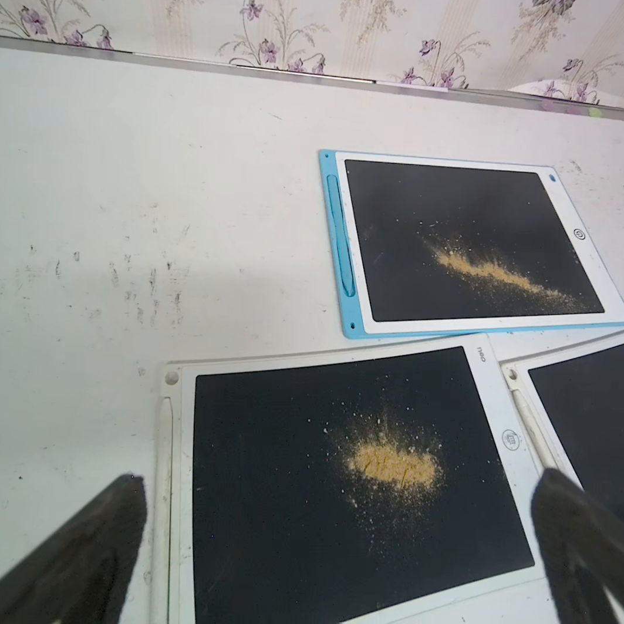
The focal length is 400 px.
If the gripper moves 70 cm in the direction it points, is it still short of the drawing tablet located at x=462, y=246, or not?
no
left/right distance from the fingertips to the drawing tablet located at x=462, y=246
(Unit: cm) Round it. Positive means right.
12
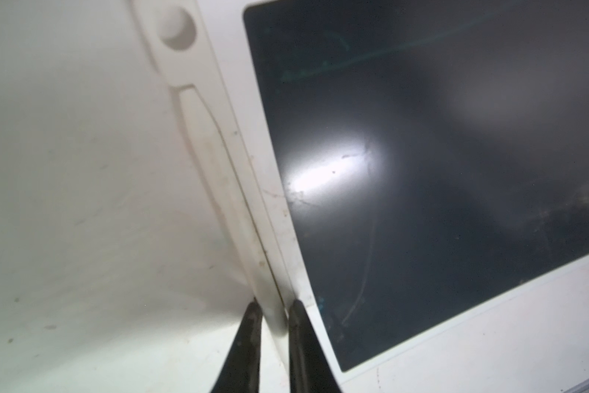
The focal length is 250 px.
If the gripper moves 5 cm in the direction it points, is it still short of the white-framed tablet, or not?
no
left/right distance from the fingertips to the white-framed tablet
(Unit: cm) Round it. Positive means right.
15
